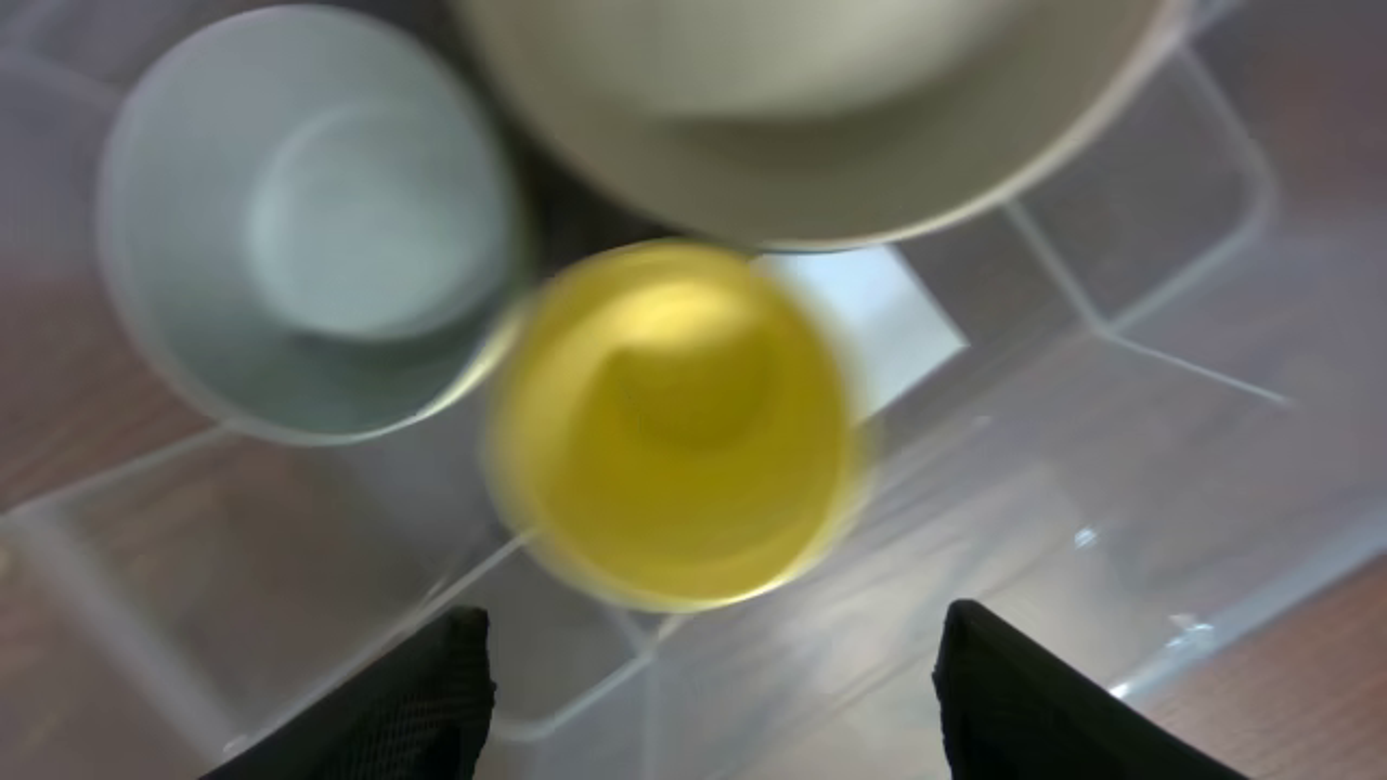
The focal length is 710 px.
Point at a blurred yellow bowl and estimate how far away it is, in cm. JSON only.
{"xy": [675, 423], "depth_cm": 22.3}
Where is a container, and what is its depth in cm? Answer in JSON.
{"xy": [1147, 499], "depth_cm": 26.3}
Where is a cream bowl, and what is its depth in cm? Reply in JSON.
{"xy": [824, 109], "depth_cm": 22.0}
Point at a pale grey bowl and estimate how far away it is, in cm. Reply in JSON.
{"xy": [315, 217], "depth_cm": 24.3}
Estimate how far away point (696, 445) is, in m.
0.220
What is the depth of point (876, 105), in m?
0.217
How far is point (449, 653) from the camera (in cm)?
8.5
